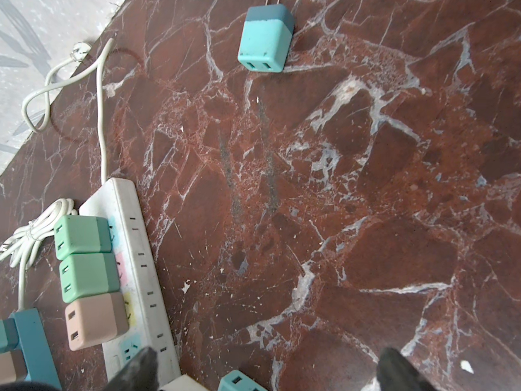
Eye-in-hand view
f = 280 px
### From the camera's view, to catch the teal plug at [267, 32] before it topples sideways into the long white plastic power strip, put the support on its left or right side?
Left.

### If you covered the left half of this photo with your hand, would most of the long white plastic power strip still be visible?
No.

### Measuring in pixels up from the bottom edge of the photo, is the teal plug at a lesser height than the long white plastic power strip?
No.

